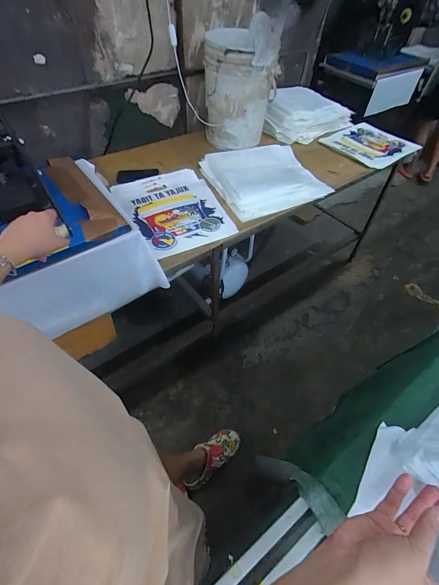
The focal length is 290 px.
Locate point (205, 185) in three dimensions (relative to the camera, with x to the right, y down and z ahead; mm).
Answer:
(-55, -419, 1125)

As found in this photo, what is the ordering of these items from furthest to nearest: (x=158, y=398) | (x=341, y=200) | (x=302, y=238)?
(x=341, y=200) → (x=302, y=238) → (x=158, y=398)

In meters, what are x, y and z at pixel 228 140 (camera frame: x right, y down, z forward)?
(0.043, -0.689, 1.305)

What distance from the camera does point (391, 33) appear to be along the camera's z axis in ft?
6.699

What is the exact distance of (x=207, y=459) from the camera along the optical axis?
1102mm

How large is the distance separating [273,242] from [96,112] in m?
1.313

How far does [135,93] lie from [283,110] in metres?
0.694

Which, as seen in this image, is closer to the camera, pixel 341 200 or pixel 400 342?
pixel 400 342

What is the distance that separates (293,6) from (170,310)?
1.341 meters

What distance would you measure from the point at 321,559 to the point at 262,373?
3.985 feet

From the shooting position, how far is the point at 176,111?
1.363 m

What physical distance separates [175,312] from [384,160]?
1275mm

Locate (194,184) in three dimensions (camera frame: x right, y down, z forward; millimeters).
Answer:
(-97, -422, 1124)

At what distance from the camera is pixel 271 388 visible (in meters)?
1.420

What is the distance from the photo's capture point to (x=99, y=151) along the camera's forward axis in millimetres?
1285

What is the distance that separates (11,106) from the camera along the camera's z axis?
0.981 meters

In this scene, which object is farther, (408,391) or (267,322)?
(267,322)

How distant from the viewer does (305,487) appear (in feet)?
1.389

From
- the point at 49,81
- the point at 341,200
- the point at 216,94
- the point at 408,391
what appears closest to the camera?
the point at 408,391

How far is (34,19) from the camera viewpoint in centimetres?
87.9

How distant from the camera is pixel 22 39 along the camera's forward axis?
89.9cm

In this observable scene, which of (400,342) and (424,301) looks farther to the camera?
(424,301)

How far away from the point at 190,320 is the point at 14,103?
45.14 inches
